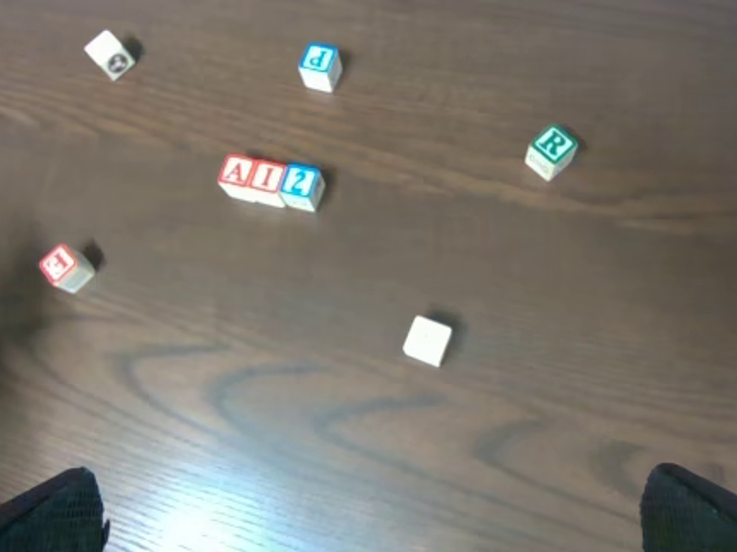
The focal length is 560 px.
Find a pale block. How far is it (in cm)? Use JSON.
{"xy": [321, 62], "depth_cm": 52.5}
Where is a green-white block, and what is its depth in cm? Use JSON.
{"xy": [552, 148], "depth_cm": 47.0}
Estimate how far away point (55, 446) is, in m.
0.50
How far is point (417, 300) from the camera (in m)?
0.48
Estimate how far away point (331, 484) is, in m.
0.46
